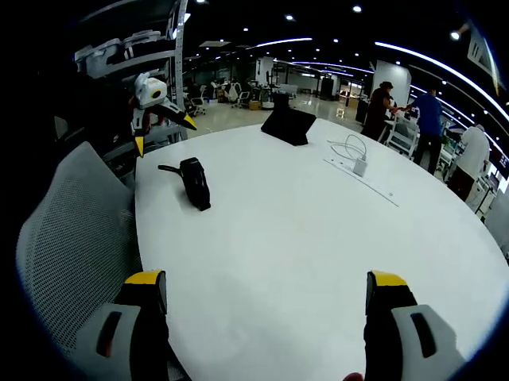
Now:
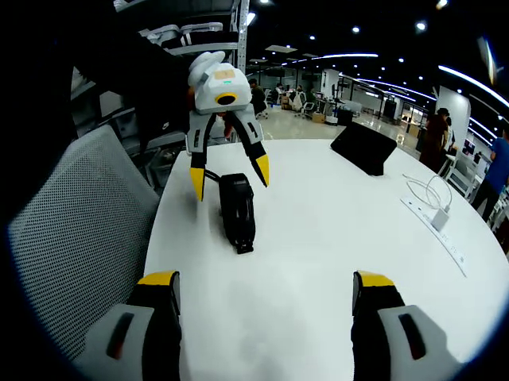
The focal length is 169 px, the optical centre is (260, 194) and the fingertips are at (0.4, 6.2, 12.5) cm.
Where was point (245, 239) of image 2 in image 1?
[204, 199]
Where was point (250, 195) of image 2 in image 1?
[202, 169]
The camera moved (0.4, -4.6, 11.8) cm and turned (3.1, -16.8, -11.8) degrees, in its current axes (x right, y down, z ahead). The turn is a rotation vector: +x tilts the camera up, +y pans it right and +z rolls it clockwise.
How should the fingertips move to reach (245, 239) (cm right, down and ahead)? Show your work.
Match in image 1: (204, 199)
Lens distortion: small
Without the rotation = (204, 199) rotated by (-3.1, 16.8, 11.8) degrees = (254, 202)
Parallax in y = 202 − 239 = -37 px
Pixels from centre = 202 − 194 = 8 px
Depth = (focal length × move down − pixels from centre × move ahead) ÷ parallax = (169 × (-4.6) − 8 × 11.8) ÷ (-37) = (-777.4 − 94.4) ÷ (-37) = -871.8 ÷ (-37) = 23.6 cm
Right of the camera ≈ -2.2 cm
Down from the camera ≈ 6.5 cm
Offset = (right, down, depth) − fingertips = (-2.2, 6.5, 23.6) − (0.4, 6.2, 12.5) = (-2.6, 0.3, 11.1) cm
Would the fingertips close on that exact spot? no
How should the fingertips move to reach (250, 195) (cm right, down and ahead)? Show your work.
Match in image 1: (202, 169)
Lens distortion: too large to triangulate
Depth ≈ 22.8 cm
Right of the camera = (x − centre x) × depth ÷ focal length = (250 − 260) × 22.8 ÷ 169 = -1.3 cm
Down from the camera = (y − centre y) × depth ÷ focal length = (195 − 194) × 22.8 ÷ 169 = 0.1 cm
Offset = (right, down, depth) − fingertips = (-1.3, 0.1, 22.8) − (0.4, 6.2, 12.5) = (-1.7, -6.1, 10.3) cm
Would the fingertips close on that exact spot? no
